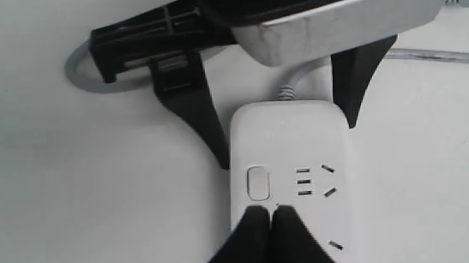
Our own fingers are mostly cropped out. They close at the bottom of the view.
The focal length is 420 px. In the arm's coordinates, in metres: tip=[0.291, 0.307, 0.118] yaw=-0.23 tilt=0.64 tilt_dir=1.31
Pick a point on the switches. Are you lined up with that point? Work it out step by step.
Switches: pixel (258, 182)
Going straight down, the gripper lands at: (256, 261)
Gap right in the picture ≈ 0.000 m
Gap up in the picture ≈ 0.041 m
Picture right, in the arm's axes = (cos(yaw), sin(yaw)) = (cos(-0.23), sin(-0.23)) = (0.974, -0.228)
Picture up, in the arm's axes = (-sin(yaw), cos(yaw)) = (0.228, 0.974)
Move = gap right × picture right + gap up × picture up = 0.000 × (0.974, -0.228) + 0.041 × (0.228, 0.974) = (0.009, 0.040) m
New position = tip + move = (0.291, 0.307) + (0.009, 0.040) = (0.300, 0.347) m
Length of the move = √(0.009² + 0.040²) = 0.041 m
Lined up (within 0.02 m)? 0.041 ≥ 0.02, so no
